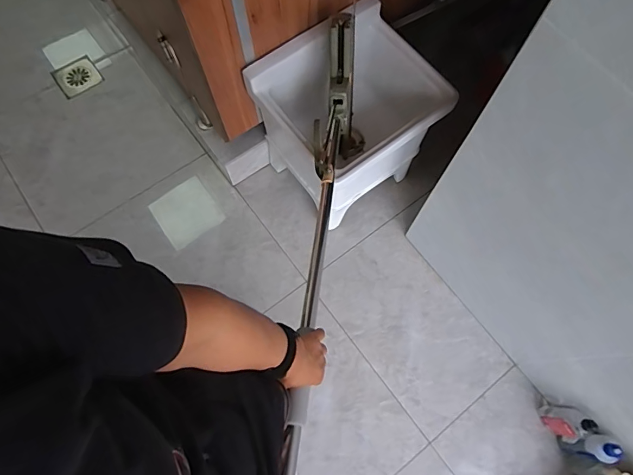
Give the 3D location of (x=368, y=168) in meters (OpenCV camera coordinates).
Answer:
(0.130, -0.171, 1.012)

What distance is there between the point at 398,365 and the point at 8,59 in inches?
75.28

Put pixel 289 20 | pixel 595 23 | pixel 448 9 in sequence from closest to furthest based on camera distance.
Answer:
pixel 595 23 < pixel 289 20 < pixel 448 9

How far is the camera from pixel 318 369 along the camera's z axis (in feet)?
1.935

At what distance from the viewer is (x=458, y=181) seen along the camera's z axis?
0.946 m

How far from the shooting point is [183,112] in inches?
55.95

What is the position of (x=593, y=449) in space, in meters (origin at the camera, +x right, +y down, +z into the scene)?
(0.714, 0.546, 1.046)

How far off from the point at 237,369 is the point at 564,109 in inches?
24.50

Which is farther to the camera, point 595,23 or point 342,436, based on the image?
point 342,436

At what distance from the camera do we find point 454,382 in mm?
1258

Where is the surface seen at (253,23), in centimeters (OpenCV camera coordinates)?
(-14.2, -48.8, 93.9)

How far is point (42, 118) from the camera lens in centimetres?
154.8

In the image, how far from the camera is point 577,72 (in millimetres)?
588

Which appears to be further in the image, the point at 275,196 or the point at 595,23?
the point at 275,196

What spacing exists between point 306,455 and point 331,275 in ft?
1.752

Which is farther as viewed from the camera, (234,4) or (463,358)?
(463,358)

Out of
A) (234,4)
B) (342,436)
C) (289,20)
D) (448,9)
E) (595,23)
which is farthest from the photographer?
(448,9)

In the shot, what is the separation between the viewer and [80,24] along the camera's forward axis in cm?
170.1

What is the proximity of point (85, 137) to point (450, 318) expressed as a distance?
142.6cm

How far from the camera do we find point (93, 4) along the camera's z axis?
1675 millimetres

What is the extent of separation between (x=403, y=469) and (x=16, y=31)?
6.986ft

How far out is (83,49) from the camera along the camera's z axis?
5.559 ft

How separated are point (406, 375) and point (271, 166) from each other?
2.731 feet
